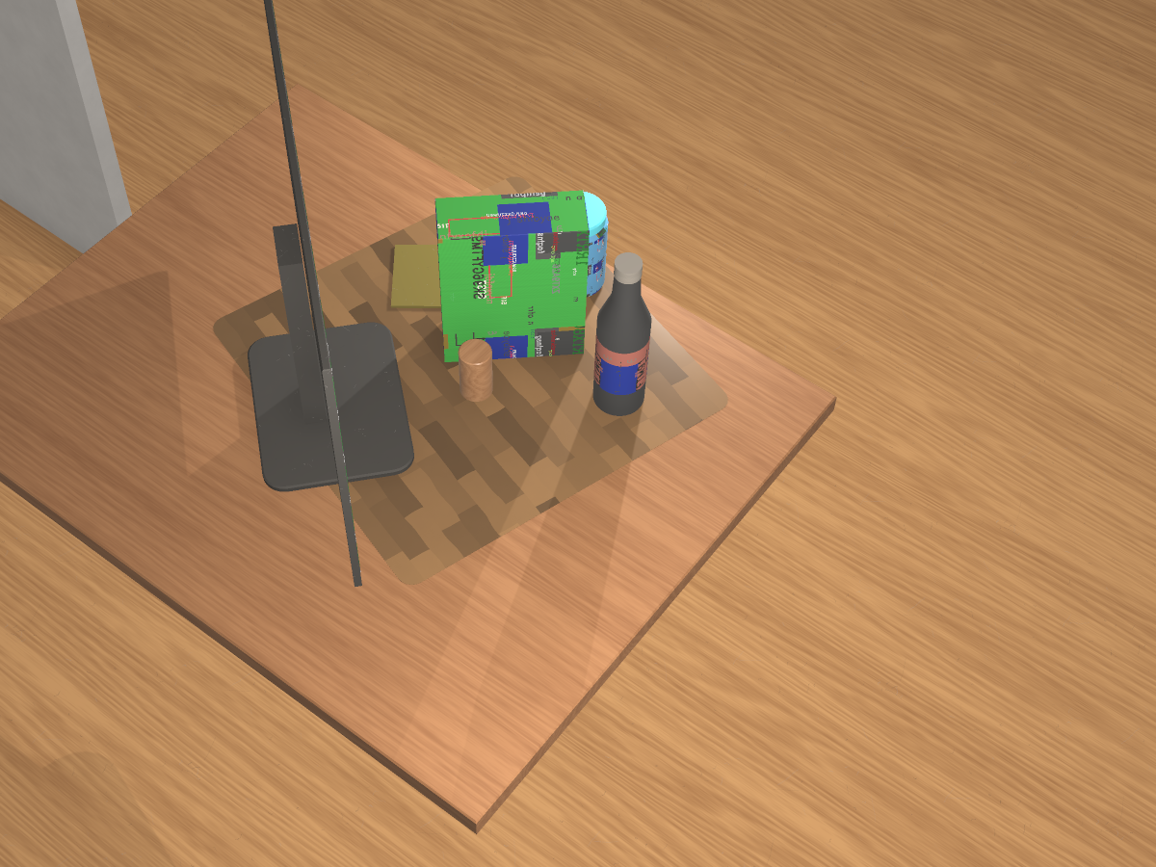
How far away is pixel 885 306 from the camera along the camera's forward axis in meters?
3.131

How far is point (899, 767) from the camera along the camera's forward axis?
2.601 meters

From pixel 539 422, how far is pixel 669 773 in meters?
0.807

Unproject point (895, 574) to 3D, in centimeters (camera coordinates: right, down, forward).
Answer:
(51.2, 22.8, 279.9)

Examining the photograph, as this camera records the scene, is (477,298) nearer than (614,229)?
Yes

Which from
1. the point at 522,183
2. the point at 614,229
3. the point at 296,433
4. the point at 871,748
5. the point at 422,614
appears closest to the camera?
the point at 422,614

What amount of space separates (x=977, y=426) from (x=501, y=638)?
1.402m

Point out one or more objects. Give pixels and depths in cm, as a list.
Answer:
- monitor (354,367): 202.0 cm
- bottle (622,341): 189.1 cm

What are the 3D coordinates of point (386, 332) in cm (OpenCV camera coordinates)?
(-22.6, -11.9, 205.1)

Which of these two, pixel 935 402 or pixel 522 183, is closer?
pixel 522 183

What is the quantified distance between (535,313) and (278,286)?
0.337m

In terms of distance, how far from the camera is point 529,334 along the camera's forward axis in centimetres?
201.4

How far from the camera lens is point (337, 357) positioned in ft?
6.652

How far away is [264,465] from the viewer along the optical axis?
1935mm

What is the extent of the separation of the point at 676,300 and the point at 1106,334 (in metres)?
0.770

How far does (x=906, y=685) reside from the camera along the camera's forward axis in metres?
2.682

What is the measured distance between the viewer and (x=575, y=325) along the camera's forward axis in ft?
6.587

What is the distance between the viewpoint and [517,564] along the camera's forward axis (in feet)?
6.168
